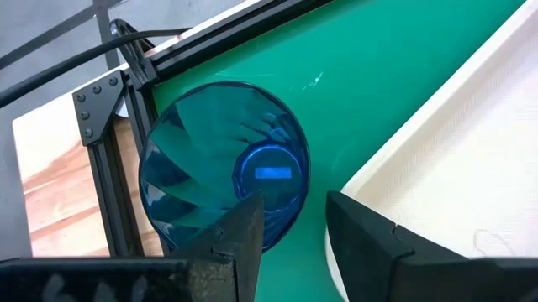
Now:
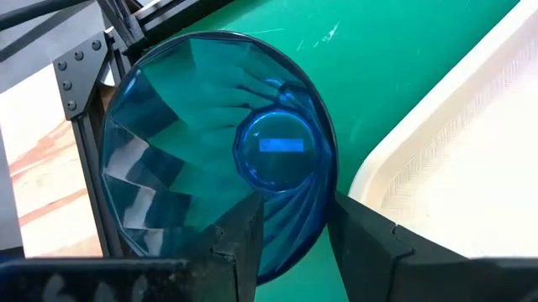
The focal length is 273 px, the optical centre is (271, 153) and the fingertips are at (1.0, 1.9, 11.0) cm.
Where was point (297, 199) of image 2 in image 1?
[282, 219]
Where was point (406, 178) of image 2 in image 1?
[387, 193]
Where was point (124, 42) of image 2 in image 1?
[138, 80]
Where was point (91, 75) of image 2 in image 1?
[107, 107]
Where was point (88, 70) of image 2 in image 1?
[105, 102]
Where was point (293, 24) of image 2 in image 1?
[284, 70]
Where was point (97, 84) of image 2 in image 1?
[112, 115]
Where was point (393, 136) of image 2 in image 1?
[374, 160]
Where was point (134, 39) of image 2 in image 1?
[147, 78]
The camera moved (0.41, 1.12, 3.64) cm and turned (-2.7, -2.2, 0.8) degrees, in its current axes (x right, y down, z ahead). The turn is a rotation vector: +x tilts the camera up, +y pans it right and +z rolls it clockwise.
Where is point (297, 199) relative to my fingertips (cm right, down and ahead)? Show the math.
Match in image 1: (282, 219)
Lens distortion: small
With the camera's turn undone = (282, 219) rotated by (2.7, 2.2, -0.8) degrees = (293, 205)
Shift in y = 205 − 199 = 6 px, too small to triangulate
Estimated depth ≈ 11.1 cm
Right of the camera = (x − centre x) × depth ÷ focal length = (297 − 271) × 11.1 ÷ 273 = 1.1 cm
Down from the camera = (y − centre y) × depth ÷ focal length = (199 − 153) × 11.1 ÷ 273 = 1.9 cm
From the fingertips = (right, down, depth) − fingertips = (1.1, 1.9, 11.1) − (1.0, 1.9, 11.0) = (0.1, 0.0, 0.1) cm
Between the fingers? yes
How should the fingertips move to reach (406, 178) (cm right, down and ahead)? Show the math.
Match in image 1: (387, 193)
Lens distortion: small
With the camera's turn undone = (387, 193) rotated by (2.7, 2.2, -0.8) degrees = (399, 179)
Shift in x = 399 − 406 = -7 px, too small to triangulate
Estimated depth ≈ 17.1 cm
Right of the camera = (x − centre x) × depth ÷ focal length = (406 − 271) × 17.1 ÷ 273 = 8.5 cm
Down from the camera = (y − centre y) × depth ÷ focal length = (178 − 153) × 17.1 ÷ 273 = 1.6 cm
From the fingertips = (right, down, depth) − fingertips = (8.5, 1.6, 17.1) − (1.0, 1.9, 11.0) = (7.5, -0.3, 6.1) cm
Between the fingers? no
